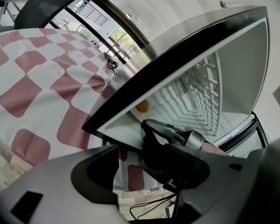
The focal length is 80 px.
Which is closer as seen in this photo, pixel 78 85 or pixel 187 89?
pixel 78 85

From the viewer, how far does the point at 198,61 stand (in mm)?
59

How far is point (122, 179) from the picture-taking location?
0.151 m

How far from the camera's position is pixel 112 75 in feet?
1.208

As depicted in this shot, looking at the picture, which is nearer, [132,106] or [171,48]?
[171,48]

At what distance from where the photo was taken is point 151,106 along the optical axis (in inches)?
14.01

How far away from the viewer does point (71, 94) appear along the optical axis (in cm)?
15.6

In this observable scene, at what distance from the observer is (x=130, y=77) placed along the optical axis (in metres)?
0.075

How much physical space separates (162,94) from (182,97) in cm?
10.1

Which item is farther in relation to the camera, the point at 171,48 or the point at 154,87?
the point at 154,87

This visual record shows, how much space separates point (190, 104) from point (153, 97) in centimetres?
21.0

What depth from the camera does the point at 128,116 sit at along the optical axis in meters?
0.200

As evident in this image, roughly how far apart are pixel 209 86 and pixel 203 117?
0.786 feet

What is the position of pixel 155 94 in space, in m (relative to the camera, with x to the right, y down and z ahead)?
(0.062, -0.070, 0.317)

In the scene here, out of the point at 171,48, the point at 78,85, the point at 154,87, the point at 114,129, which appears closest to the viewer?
the point at 171,48

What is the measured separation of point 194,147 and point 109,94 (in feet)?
0.570

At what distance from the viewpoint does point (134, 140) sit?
0.185 m

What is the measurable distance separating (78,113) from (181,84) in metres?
0.356

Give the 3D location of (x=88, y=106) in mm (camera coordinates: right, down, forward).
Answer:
(-134, -14, 185)

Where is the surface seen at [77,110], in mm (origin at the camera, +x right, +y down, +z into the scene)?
(-142, -3, 155)

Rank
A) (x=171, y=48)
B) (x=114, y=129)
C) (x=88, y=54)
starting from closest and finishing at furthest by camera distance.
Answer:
(x=171, y=48), (x=114, y=129), (x=88, y=54)

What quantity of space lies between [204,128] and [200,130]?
2.2cm

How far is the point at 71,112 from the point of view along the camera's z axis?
0.459 feet
